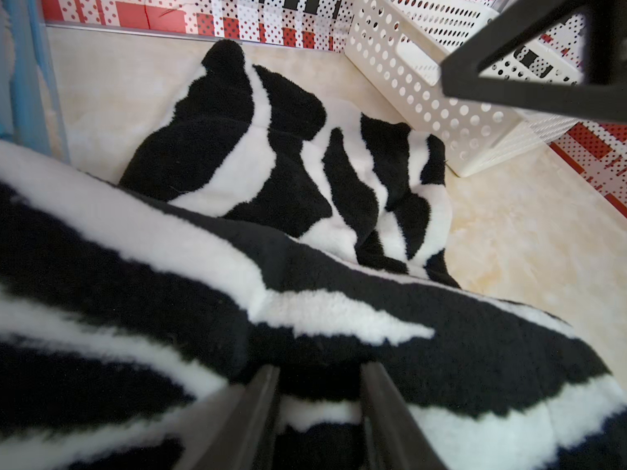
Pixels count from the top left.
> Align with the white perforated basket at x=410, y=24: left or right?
Right.
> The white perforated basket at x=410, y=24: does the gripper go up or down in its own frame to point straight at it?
Up.
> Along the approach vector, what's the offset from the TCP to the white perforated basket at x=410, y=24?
28.5 centimetres.
